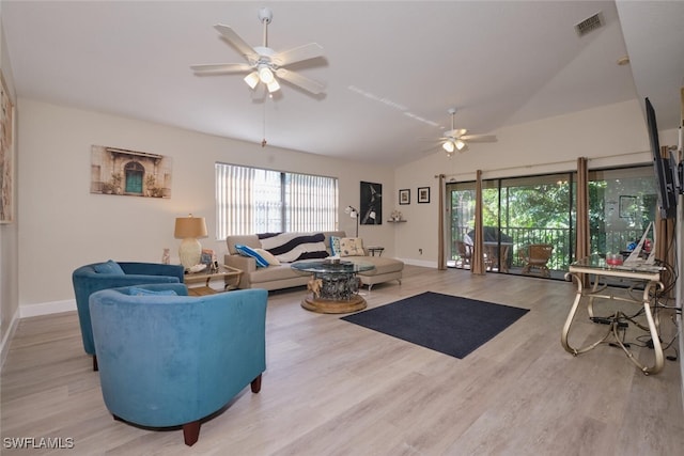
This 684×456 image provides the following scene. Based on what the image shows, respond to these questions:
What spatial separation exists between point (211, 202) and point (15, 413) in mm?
3517

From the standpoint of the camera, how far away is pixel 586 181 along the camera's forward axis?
5203 mm

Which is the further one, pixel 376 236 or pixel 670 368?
pixel 376 236

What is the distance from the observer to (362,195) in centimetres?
736

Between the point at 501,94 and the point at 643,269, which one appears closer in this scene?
the point at 643,269

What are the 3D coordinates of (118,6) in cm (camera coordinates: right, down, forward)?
(-177, -175, 239)

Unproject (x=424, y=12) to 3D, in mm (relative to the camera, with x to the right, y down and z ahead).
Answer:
(782, -2039, 2855)

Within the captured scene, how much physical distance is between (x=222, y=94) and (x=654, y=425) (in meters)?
4.78

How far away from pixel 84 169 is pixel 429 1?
438 centimetres

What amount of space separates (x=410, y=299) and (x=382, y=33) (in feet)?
10.8

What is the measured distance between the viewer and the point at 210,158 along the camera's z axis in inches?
193

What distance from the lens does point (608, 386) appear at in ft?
6.85

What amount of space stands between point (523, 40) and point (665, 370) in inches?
137

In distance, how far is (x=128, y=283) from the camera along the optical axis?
2.16m

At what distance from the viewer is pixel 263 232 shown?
5.64 meters

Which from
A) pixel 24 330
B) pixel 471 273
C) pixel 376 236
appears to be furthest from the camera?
pixel 376 236

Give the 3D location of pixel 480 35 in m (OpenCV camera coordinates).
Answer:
(1.51, -2.09, 3.29)

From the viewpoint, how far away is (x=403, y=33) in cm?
310

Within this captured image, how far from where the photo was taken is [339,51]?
3.26 metres

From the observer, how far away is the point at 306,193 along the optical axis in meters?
6.31

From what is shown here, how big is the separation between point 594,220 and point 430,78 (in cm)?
398

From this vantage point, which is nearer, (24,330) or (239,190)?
(24,330)

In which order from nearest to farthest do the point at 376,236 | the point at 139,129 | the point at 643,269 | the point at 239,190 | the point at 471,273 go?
the point at 643,269, the point at 139,129, the point at 239,190, the point at 471,273, the point at 376,236
